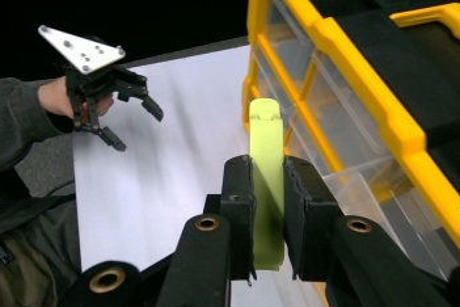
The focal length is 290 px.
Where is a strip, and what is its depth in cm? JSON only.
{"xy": [265, 177], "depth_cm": 8.8}
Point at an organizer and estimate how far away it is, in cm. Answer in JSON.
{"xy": [408, 125], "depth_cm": 18.4}
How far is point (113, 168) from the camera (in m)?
0.51
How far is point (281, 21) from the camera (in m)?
0.34
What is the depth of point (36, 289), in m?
0.47
